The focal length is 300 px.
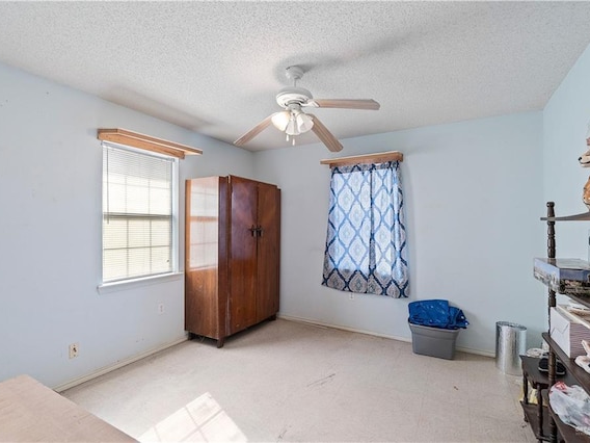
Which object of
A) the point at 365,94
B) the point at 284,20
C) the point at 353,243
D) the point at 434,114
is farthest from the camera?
the point at 353,243

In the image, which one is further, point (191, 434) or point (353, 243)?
point (353, 243)

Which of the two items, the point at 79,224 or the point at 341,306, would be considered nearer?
the point at 79,224

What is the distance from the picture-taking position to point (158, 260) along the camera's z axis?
330 centimetres

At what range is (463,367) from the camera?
9.14 ft

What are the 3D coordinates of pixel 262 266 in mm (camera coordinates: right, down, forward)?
(-420, 589, 3971)

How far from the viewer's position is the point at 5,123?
2.18m

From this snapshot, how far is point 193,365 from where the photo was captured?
113 inches

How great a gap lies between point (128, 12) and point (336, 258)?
3064 millimetres

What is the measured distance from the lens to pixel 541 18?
1.60m

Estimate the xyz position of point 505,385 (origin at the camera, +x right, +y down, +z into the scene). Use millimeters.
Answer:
(1735, 1348, 2462)

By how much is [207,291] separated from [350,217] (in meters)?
1.89

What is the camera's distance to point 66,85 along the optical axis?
8.18 feet

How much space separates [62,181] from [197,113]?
4.31 ft

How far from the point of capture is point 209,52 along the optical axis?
1.98m

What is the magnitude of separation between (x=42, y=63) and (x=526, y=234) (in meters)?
4.26

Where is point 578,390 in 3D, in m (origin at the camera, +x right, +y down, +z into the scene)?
(1.41, 0.84, 1.48)

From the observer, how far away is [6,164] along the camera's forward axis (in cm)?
218

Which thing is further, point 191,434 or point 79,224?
point 79,224

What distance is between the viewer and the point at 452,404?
221 cm

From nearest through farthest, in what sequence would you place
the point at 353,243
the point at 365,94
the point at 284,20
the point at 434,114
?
1. the point at 284,20
2. the point at 365,94
3. the point at 434,114
4. the point at 353,243

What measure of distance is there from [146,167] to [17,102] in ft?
3.57

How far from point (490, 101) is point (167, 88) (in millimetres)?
2795
